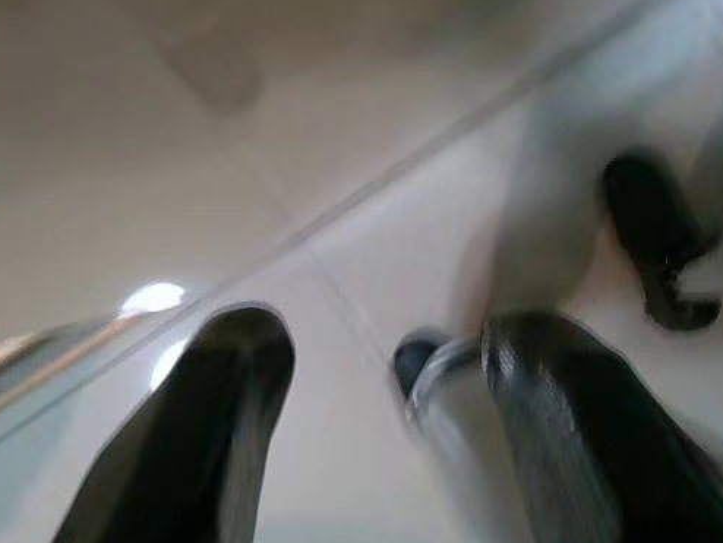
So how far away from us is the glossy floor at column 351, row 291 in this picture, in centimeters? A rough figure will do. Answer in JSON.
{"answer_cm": 64}
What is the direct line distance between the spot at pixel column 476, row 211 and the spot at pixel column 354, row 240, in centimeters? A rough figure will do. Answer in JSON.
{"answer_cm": 13}
